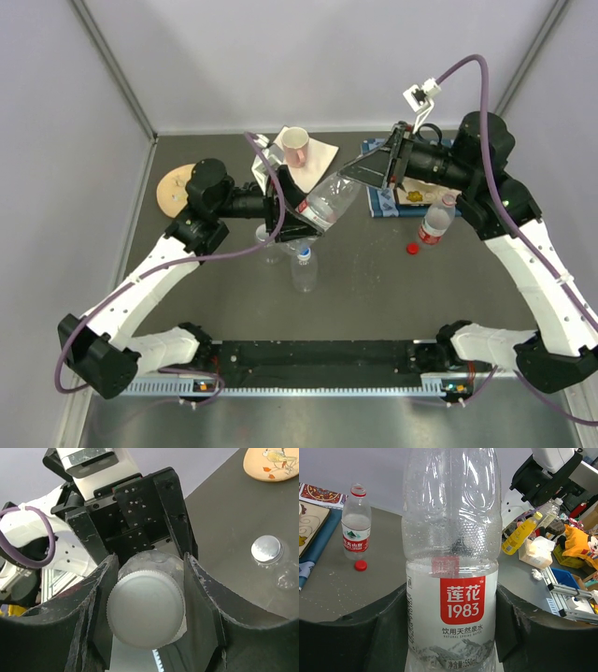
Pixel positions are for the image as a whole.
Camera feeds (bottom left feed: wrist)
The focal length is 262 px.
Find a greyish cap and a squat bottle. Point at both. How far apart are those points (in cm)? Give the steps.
Greyish cap: pixel (267, 548), depth ≈ 46.2 cm
Squat bottle: pixel (276, 562), depth ≈ 45.3 cm
Gap across the image ≈ 2.5 cm
Depth gap = 46.2 - 45.3 = 0.9 cm
Distance = √(gap across the image² + depth gap²) = √(2.5² + 0.9²) = 2.7 cm
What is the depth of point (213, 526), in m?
0.739
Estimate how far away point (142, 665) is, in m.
0.654
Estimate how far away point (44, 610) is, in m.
0.074
